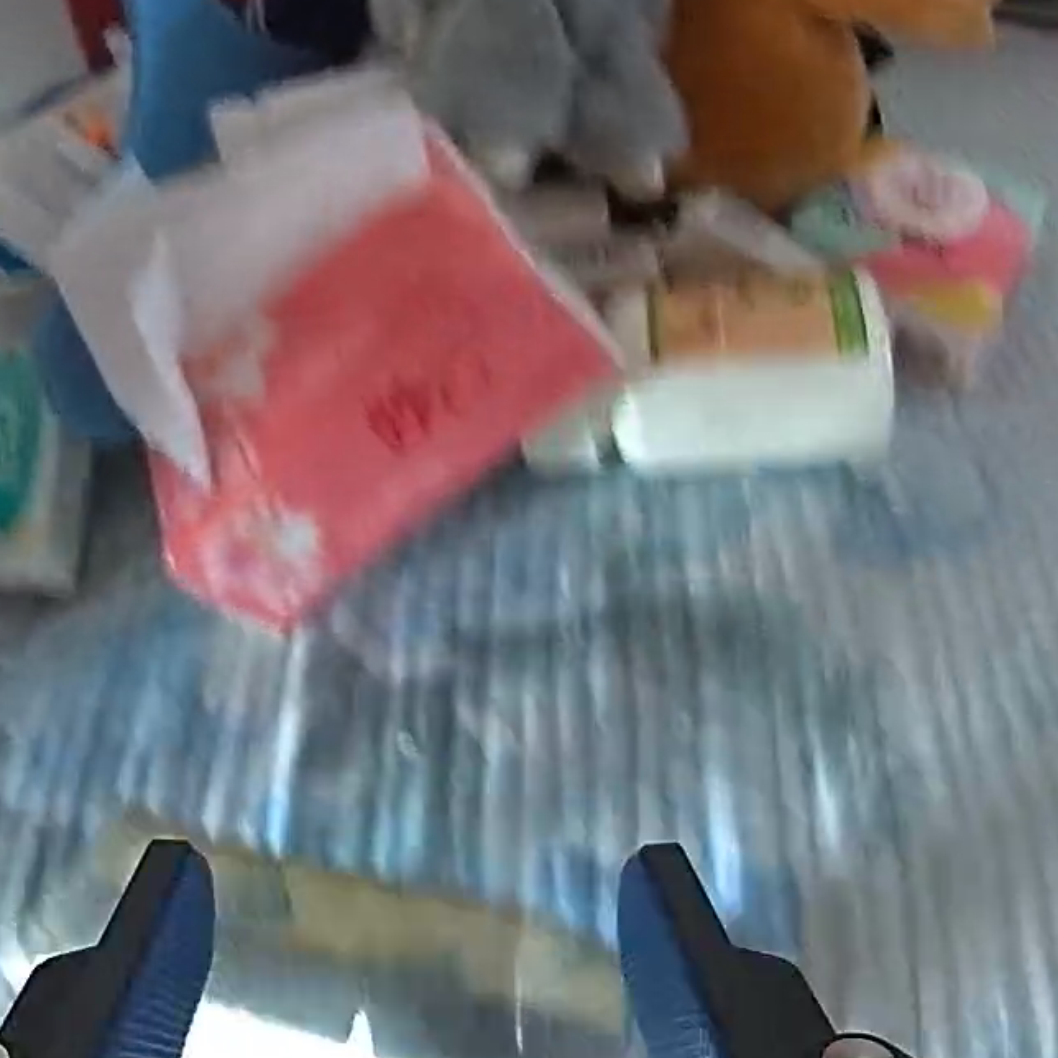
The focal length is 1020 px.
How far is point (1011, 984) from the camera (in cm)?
17.5
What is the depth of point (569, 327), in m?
0.22
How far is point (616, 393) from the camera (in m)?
0.26
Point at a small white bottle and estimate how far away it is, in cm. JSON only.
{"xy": [743, 372], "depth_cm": 24.3}
